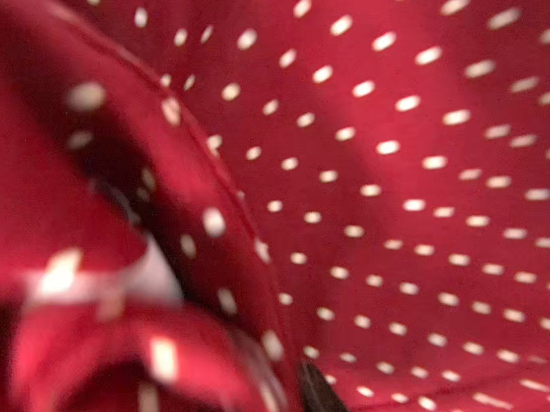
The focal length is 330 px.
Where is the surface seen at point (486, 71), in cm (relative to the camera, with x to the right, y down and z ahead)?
(6.5, -3.9, 11.3)

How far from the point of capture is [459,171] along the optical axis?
12.3 centimetres

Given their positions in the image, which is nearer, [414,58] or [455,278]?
[414,58]

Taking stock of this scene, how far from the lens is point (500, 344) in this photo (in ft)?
0.466

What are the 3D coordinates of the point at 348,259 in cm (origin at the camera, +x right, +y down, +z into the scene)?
(2.6, 1.8, 13.3)

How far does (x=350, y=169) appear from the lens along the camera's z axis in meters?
0.124

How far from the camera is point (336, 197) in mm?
127

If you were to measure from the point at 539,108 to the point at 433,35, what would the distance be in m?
0.040

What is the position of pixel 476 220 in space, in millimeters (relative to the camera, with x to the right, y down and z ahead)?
(70, 5, 129)

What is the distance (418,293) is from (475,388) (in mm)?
47

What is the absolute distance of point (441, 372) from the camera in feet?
0.472

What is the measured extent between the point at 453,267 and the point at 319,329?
54mm

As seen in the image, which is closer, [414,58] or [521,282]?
[414,58]

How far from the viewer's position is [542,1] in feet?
0.347

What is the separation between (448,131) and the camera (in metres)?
0.119

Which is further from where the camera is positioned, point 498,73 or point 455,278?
point 455,278

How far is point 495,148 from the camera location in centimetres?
12.1

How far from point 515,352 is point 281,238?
0.099 meters

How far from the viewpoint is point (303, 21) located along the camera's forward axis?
0.359 ft

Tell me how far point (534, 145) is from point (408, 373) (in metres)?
0.089

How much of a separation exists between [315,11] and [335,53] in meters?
0.014
